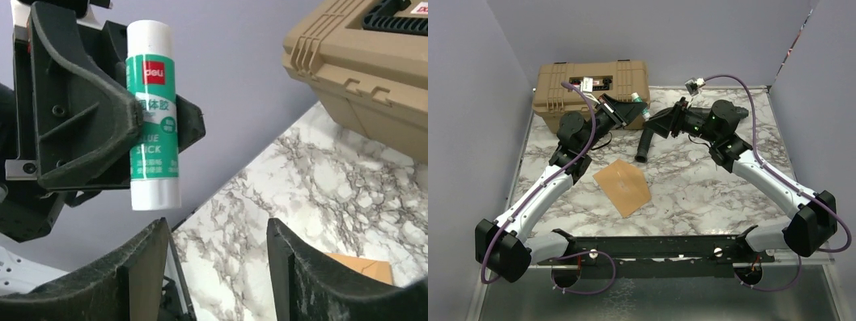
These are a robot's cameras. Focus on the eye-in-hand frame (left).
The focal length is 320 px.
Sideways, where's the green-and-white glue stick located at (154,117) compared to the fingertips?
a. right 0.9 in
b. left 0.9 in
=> b
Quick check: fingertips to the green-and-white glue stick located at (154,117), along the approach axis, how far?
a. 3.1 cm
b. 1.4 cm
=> b
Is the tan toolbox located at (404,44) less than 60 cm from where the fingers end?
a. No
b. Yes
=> b
